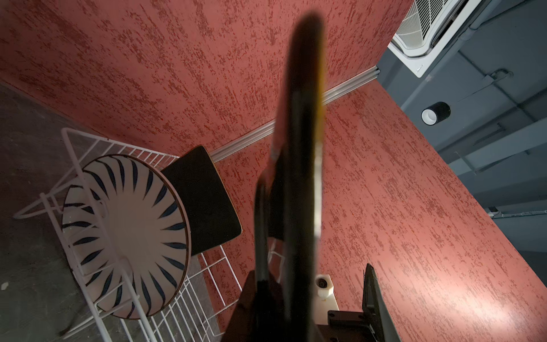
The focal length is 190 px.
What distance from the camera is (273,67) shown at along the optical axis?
1.791 ft

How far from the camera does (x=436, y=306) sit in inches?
23.40

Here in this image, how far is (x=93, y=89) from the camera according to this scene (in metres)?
0.380

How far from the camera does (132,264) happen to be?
255mm

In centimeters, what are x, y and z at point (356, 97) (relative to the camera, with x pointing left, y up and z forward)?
(-36.7, 29.3, 83.0)

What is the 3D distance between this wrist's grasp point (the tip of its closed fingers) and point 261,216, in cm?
3.1

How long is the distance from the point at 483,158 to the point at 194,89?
9.129ft

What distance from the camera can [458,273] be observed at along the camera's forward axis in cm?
61.4

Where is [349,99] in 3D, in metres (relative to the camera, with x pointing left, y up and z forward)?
(-0.335, 0.285, 0.829)

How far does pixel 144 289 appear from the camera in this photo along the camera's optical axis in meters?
0.254

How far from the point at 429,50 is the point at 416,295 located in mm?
1983

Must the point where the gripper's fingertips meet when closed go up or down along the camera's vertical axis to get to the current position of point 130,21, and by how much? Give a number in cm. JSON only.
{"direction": "up", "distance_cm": 28.2}

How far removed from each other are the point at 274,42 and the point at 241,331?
0.540m

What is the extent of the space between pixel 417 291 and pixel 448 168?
0.426m

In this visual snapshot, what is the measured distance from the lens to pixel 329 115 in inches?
32.12

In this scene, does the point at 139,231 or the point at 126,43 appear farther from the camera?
the point at 126,43

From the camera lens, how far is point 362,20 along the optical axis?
0.552 metres

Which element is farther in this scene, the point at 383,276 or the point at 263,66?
the point at 383,276

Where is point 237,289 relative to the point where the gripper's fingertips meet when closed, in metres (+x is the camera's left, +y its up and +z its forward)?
(0.116, -0.331, 0.566)

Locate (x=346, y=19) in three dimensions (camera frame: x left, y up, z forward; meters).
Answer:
(-0.205, 0.381, 0.523)

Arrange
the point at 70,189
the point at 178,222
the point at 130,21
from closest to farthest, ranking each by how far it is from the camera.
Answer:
the point at 178,222, the point at 70,189, the point at 130,21

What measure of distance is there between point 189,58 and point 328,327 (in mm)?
516

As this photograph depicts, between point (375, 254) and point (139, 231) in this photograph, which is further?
point (375, 254)

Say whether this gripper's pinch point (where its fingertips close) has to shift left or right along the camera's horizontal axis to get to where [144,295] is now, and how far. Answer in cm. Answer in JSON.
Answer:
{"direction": "left", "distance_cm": 16.7}

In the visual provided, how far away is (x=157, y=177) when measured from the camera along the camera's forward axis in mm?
239

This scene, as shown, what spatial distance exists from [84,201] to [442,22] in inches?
91.36

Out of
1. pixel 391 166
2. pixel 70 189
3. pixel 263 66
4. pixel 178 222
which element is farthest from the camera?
pixel 391 166
